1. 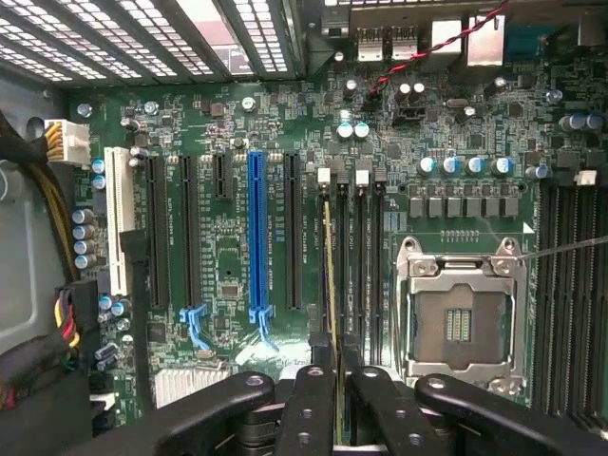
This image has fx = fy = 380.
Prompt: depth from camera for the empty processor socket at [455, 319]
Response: 21.7 centimeters

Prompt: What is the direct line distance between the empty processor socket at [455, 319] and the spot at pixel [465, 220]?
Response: 5.8 centimeters

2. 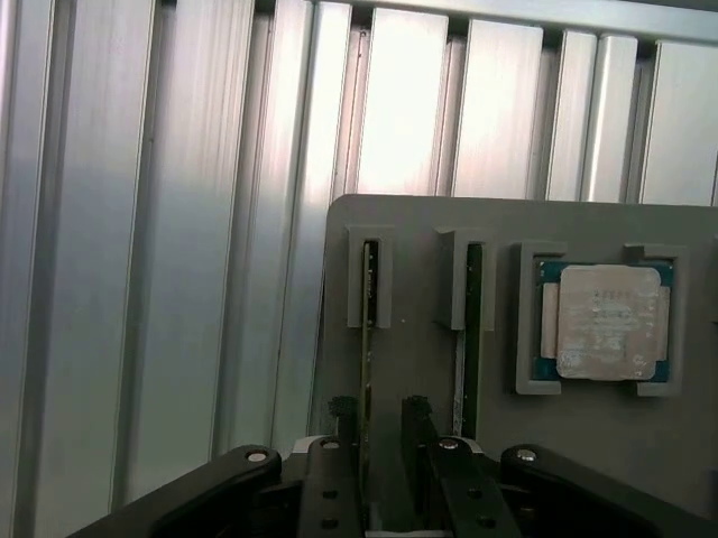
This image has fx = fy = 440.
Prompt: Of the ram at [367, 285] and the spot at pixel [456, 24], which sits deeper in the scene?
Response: The spot at pixel [456, 24]

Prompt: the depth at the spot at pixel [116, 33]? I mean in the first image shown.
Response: 15.6 centimeters

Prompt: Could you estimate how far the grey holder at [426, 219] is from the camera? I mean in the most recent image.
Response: 17.4 centimeters

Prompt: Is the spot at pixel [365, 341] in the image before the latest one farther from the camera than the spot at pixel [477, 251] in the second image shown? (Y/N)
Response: Y

